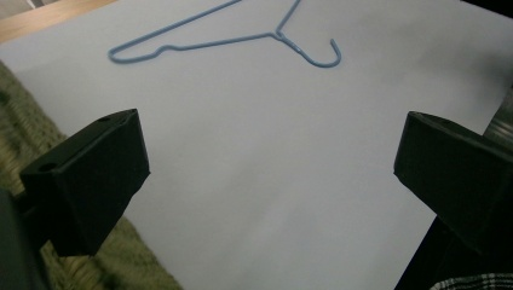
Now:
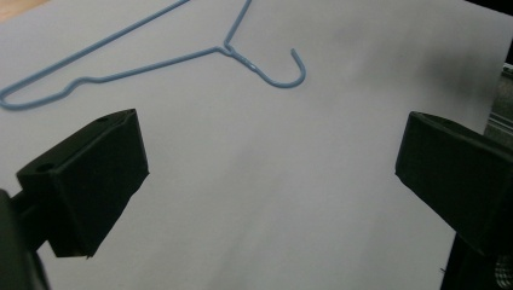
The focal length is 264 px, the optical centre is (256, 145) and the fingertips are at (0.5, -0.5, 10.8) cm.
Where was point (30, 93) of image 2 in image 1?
[131, 52]
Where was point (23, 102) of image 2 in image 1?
[126, 57]
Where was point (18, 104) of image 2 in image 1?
[123, 59]
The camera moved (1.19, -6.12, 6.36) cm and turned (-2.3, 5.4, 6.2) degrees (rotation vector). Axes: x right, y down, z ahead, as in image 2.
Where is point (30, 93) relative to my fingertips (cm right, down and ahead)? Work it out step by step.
Same point in image 1: (131, 52)
Lens distortion: small
Without the rotation = (131, 52) rotated by (2.3, -5.4, -6.2) degrees = (86, 51)
Shift in x = 86 - 30 = 56 px
Pixels from centre = 86 - 256 = -170 px
Depth = (focal length × move right - pixels from centre × move ahead) / shift = (264 × 1.19 - (-170) × 6.36) / 56 = (314.16 - (-1081.2)) / 56 = 1395.36 / 56 = 24.9 cm
Right of the camera ≈ -21.6 cm
Down from the camera ≈ -4.9 cm
Offset = (right, down, depth) - fingertips = (-21.6, -4.9, 24.9) - (0.5, -0.5, 10.8) = (-22.1, -4.4, 14.1) cm
Would closing now pinch that exact spot? no
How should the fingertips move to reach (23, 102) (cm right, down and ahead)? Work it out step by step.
Same point in image 1: (126, 57)
Lens distortion: small
Without the rotation = (126, 57) rotated by (2.3, -5.4, -6.2) degrees = (81, 57)
Shift in x = 81 - 23 = 58 px
Pixels from centre = 81 - 256 = -175 px
Depth = (focal length × move right - pixels from centre × move ahead) / shift = (264 × 1.19 - (-175) × 6.36) / 58 = (314.16 - (-1113)) / 58 = 1427.16 / 58 = 24.6 cm
Right of the camera ≈ -22.0 cm
Down from the camera ≈ -4.1 cm
Offset = (right, down, depth) - fingertips = (-22.0, -4.1, 24.6) - (0.5, -0.5, 10.8) = (-22.5, -3.6, 13.8) cm
Would closing now pinch that exact spot? no
